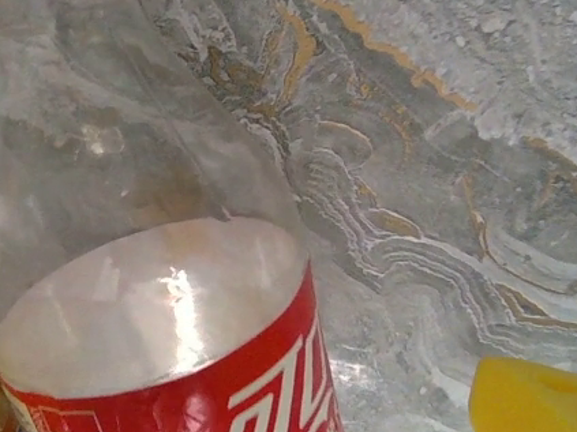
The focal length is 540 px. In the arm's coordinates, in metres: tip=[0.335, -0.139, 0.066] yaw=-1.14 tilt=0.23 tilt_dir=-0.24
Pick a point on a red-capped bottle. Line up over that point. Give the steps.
Red-capped bottle: pixel (143, 311)
Going straight down, the gripper lands at: (232, 387)
Offset right in the image ~ -0.014 m
Offset up in the image ~ 0.019 m
Image right, in the arm's axes = (cos(yaw), sin(yaw)) = (cos(-1.14), sin(-1.14)) = (0.418, -0.909)
Image up, in the arm's axes = (-sin(yaw), cos(yaw)) = (0.909, 0.418)
Move = offset right * image right + offset up * image up = -0.014 * (0.418, -0.909) + 0.019 * (0.909, 0.418) = (0.011, 0.021) m
Target = tip + move = (0.335, -0.139) + (0.011, 0.021) = (0.346, -0.118) m
Distance to move = sqrt(0.011**2 + 0.021**2) = 0.024 m
Lined up before the move (within 0.02 m)? 0.024 >= 0.02, so no
